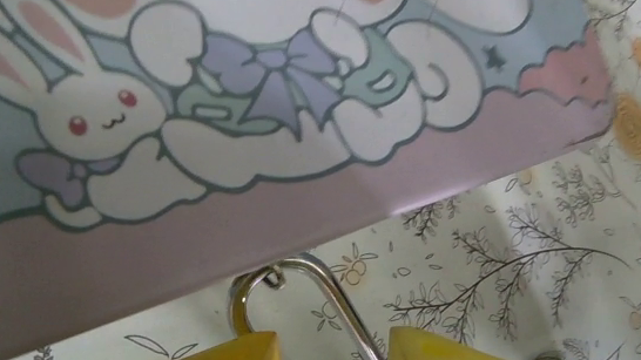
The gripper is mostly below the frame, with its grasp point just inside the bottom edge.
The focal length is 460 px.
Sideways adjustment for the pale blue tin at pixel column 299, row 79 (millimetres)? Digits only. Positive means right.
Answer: -6
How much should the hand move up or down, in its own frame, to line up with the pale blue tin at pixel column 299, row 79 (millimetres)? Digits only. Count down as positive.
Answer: -56
